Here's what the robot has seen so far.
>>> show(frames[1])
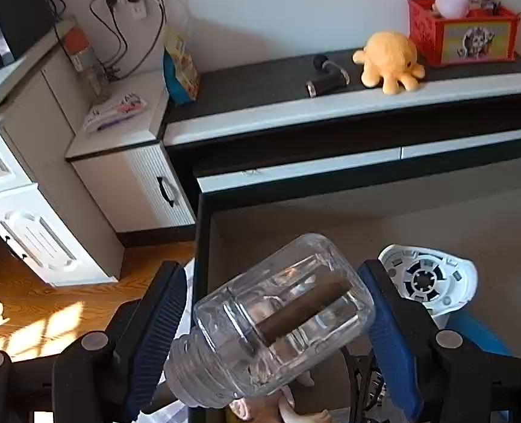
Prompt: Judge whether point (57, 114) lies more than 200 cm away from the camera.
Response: No.

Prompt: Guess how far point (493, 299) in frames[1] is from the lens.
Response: 20.0 cm.

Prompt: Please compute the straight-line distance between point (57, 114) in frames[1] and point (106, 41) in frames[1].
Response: 32.1 cm.

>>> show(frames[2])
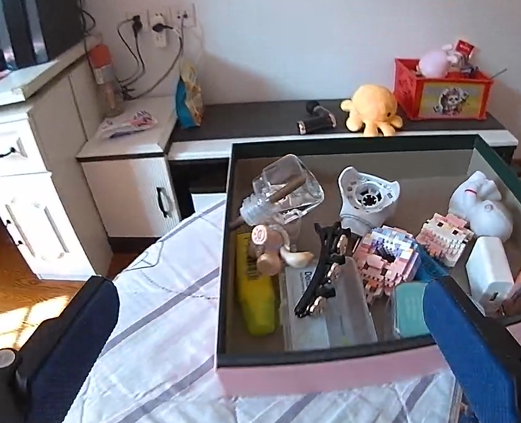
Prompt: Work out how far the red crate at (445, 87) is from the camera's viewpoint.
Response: 108.5 cm.

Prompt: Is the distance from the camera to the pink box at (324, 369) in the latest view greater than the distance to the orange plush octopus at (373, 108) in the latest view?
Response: No.

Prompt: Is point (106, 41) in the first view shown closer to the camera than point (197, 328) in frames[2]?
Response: No.

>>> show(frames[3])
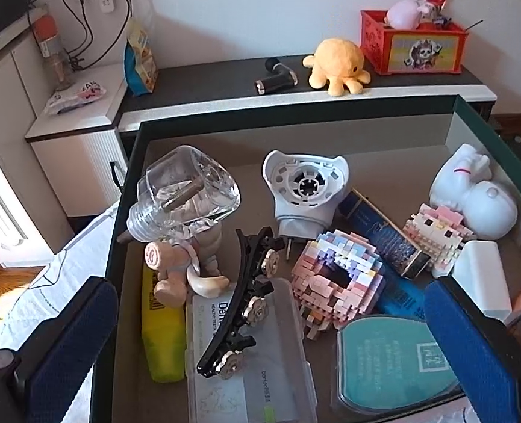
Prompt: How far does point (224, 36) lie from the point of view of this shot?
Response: 113.9 cm.

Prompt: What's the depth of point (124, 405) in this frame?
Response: 15.5 cm.

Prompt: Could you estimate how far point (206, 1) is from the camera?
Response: 104.6 cm.

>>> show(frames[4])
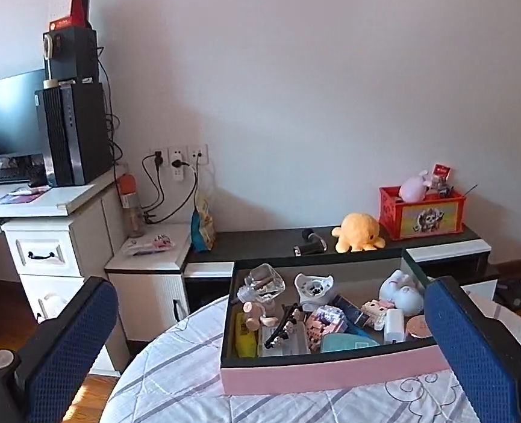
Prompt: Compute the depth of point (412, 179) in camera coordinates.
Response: 140.0 cm.

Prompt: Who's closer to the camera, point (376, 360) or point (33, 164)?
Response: Point (376, 360).

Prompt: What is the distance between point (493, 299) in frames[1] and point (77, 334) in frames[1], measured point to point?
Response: 116.2 cm.

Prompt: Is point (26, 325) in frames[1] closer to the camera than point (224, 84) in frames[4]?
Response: Yes.

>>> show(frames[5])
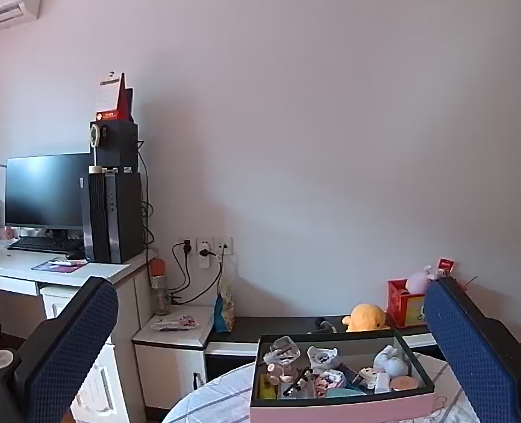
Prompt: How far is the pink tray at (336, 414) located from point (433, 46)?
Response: 171.7 cm.

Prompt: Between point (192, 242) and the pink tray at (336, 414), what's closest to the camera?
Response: The pink tray at (336, 414).

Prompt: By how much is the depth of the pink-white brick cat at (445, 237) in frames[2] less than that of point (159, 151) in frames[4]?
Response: 122.2 cm.

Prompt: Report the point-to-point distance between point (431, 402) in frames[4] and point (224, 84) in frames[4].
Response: 134.0 cm.

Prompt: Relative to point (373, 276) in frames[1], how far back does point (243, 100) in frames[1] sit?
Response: 89.6 cm.

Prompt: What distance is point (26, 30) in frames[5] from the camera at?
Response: 169.1 cm.

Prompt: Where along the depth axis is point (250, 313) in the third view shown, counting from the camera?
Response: 17.1 cm.

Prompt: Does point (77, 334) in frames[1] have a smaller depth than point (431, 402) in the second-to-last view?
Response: No.

